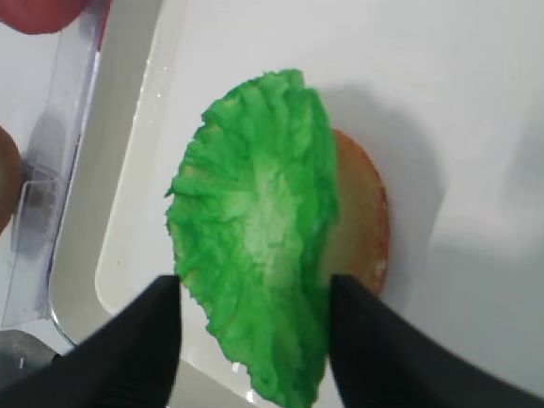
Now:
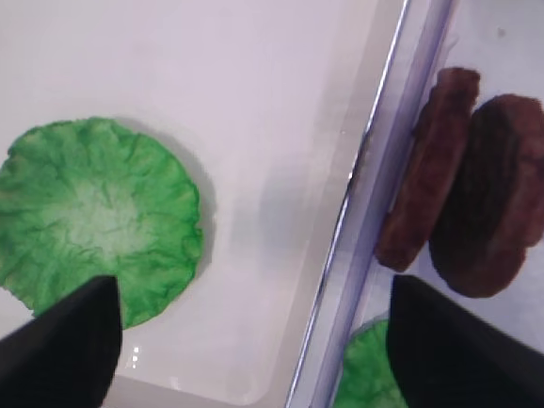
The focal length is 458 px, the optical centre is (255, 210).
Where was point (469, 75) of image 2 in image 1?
out of view
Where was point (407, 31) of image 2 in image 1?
out of view
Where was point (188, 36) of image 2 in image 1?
out of view
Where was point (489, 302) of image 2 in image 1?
out of view
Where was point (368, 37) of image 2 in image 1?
out of view
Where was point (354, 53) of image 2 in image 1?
out of view
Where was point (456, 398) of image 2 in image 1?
on the gripper
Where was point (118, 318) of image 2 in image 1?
on the gripper
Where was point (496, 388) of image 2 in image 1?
on the gripper
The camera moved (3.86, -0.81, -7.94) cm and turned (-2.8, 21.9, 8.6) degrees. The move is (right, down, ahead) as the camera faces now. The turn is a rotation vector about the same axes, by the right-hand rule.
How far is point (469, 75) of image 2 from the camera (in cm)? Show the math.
Same point in image 1: out of view, so can't triangulate
Depth by eye ≈ 19.1 cm
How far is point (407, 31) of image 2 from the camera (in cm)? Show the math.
Same point in image 1: out of view, so can't triangulate
Depth by eye ≈ 25.0 cm
